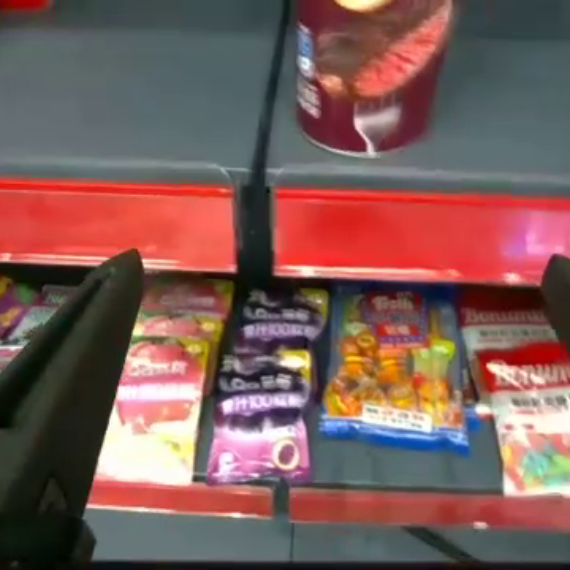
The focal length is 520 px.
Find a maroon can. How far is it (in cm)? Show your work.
Location: (369, 48)
Edge pixels: (296, 78), (436, 78)
Apparent size = 436 − 296 = 140 px
Physical size ≈ 6.0 cm
Depth = focal length × physical size ÷ apparent size = 520 × 6.0 ÷ 140 = 22.3 cm
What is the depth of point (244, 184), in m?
0.24
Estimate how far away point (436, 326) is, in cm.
64.3
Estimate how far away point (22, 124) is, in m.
0.26
